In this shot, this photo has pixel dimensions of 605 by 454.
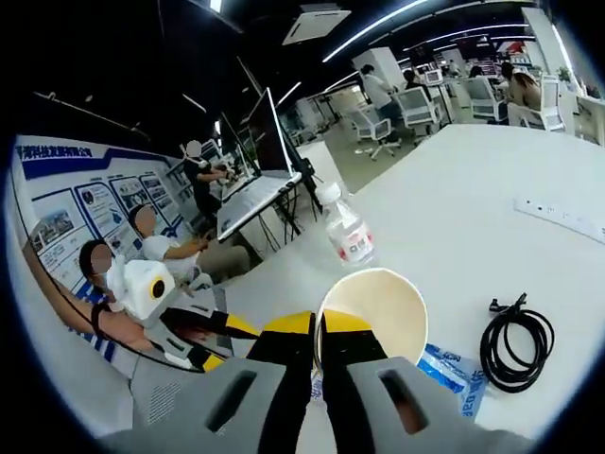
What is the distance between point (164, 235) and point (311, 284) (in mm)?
3412

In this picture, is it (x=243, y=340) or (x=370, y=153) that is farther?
(x=370, y=153)

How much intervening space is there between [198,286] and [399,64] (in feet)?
16.636

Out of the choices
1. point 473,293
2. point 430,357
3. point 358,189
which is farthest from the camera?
point 358,189

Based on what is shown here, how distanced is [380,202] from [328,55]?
16.741 feet

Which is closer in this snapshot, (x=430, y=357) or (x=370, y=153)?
(x=430, y=357)

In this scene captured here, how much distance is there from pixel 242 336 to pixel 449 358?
0.822 feet

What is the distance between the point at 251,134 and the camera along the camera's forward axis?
2.305 feet

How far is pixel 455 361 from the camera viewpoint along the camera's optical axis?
0.441ft

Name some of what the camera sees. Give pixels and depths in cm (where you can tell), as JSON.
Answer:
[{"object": "white paper cup", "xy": [373, 307]}, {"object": "flat white strip", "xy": [562, 219]}, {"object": "bottle", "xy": [348, 232], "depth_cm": 25.9}]

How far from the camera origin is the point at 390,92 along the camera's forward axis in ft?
8.957

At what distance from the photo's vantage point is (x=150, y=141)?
3421 millimetres

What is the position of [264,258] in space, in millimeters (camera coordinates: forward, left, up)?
(1943, 474, -373)

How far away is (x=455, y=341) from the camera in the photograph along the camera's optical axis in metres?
0.158

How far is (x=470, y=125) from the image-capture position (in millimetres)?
630

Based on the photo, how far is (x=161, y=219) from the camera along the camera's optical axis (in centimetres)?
282.1

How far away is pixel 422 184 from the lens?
46.3 centimetres

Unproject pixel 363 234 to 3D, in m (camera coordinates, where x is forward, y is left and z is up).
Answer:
(0.268, -0.071, -0.017)
